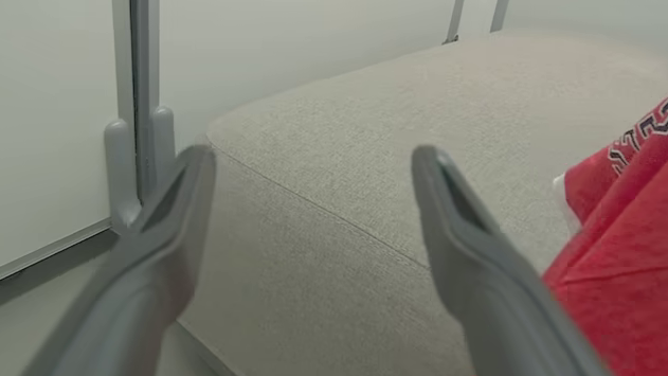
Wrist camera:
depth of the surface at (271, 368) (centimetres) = 51.0
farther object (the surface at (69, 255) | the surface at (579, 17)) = surface at (579, 17)
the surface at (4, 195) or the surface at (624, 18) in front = surface at (4, 195)
